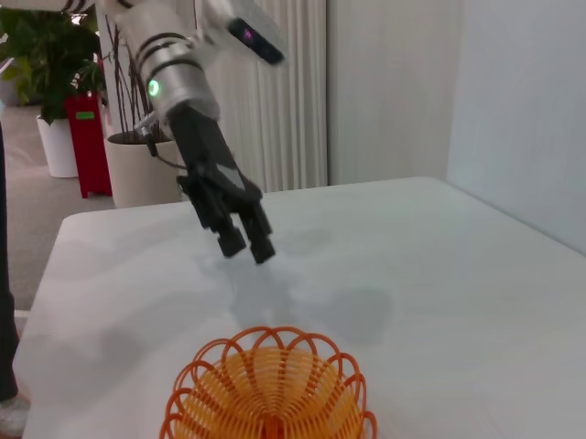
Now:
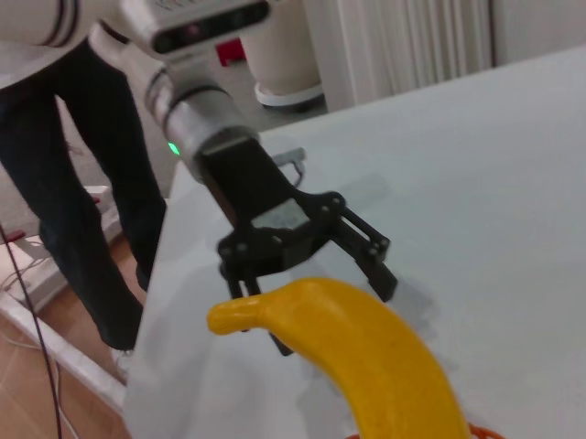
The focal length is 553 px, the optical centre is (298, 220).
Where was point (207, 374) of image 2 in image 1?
[93, 342]
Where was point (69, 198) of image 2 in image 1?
out of view
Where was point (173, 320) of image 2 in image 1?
[61, 313]
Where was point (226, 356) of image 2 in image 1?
[111, 332]
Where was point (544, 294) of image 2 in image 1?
[356, 299]
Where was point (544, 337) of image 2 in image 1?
[354, 318]
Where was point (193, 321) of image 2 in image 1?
[80, 313]
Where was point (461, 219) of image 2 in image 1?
[303, 262]
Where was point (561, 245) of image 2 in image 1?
[369, 276]
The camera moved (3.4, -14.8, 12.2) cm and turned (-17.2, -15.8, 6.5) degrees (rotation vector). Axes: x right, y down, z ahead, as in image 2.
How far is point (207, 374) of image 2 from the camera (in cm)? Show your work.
Same point in image 1: (93, 342)
Lens distortion: small
With the camera's turn undone = (93, 342) rotated by (17.2, 15.8, -6.5) degrees = (262, 183)
Disparity in y = 183 − 374 = -191 px
Pixels from centre = 183 − 220 = -37 px
Depth = (focal length × move down − pixels from centre × move ahead) ÷ disparity = (553 × (-14.8) − (-37) × 12.2) ÷ (-191) = (-8184.4 − (-451.4)) ÷ (-191) = -7733 ÷ (-191) = 40.5 cm
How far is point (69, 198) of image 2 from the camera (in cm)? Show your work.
Same point in image 1: out of view, so can't triangulate
Estimated depth ≈ 113.3 cm
